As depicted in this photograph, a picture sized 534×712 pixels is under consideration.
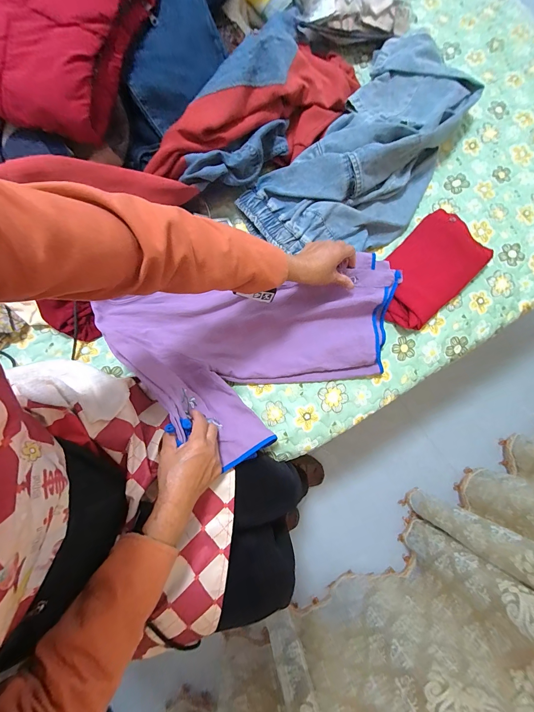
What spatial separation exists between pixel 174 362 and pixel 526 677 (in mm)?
828

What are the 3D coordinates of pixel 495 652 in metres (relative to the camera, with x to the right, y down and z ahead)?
(0.449, 0.583, 0.554)

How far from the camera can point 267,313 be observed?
530 millimetres

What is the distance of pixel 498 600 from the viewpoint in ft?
1.70

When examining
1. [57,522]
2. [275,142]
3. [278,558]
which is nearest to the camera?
[57,522]

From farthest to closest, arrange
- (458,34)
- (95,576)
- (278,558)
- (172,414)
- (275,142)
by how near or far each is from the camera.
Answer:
(458,34)
(275,142)
(278,558)
(172,414)
(95,576)

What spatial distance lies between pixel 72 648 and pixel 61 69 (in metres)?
0.69

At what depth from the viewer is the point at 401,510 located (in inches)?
35.49

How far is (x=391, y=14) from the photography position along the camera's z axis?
0.64 m

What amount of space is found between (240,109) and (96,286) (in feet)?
1.52

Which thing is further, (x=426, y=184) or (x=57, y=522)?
(x=426, y=184)

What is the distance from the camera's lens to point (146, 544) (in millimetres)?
309

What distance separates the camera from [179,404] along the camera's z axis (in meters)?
0.41

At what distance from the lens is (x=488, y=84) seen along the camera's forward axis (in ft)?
2.22

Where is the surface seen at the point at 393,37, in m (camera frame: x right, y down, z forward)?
(0.294, -0.740, 0.654)

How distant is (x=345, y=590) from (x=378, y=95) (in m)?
1.23

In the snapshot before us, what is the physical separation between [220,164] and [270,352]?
345 mm

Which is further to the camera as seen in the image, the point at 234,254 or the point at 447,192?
the point at 447,192

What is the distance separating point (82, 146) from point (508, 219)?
0.81m

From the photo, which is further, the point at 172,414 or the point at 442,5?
the point at 442,5

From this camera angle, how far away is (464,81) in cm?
61.4

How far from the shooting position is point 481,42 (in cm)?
69.8

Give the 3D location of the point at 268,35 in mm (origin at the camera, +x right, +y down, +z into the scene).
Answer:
(3, -557, 490)
